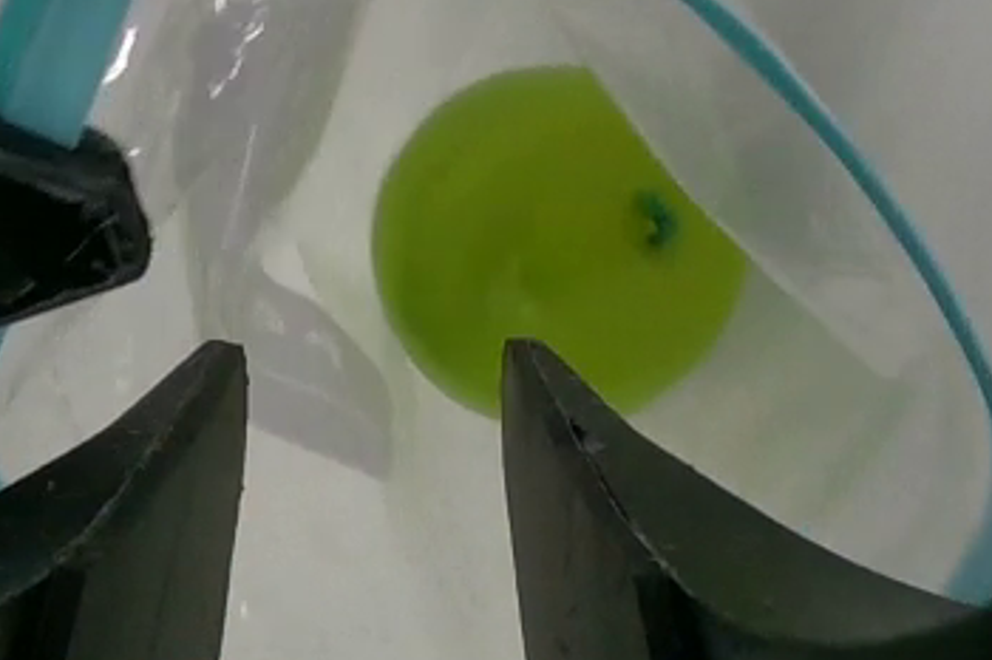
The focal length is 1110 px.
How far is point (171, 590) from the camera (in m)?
0.096
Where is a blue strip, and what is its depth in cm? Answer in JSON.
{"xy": [63, 12], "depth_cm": 11.0}
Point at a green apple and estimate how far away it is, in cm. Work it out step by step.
Position in the image: (528, 216)
Edge pixels: (423, 123), (652, 397)
Size in pixels = √((652 - 423)² + (397 - 123)²) = 357 px
Physical size ≈ 8.4 cm
Depth = focal length · physical size / size in pixels = 1110 · 8.4 / 357 = 26.1 cm
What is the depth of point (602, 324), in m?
0.260
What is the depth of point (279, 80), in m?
0.357
